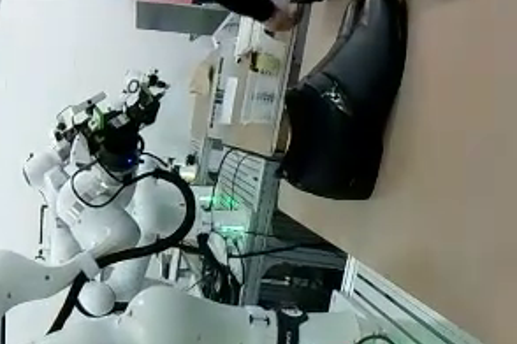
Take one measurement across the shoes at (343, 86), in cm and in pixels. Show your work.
Actual size ≈ 11.2 cm
Opposite edges: (303, 77), (394, 99)
Size in pixels = √((394 - 303)² + (99 - 77)²) = 94 px
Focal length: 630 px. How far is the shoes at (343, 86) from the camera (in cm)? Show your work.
Depth = focal length · actual size / size in pixels = 630 · 11.2 / 94 = 75.1 cm
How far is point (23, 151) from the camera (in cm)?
450.4
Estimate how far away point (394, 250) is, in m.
0.668
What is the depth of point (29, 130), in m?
4.492
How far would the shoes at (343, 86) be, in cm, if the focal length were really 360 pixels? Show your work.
Depth = focal length · actual size / size in pixels = 360 · 11.2 / 94 = 42.9 cm
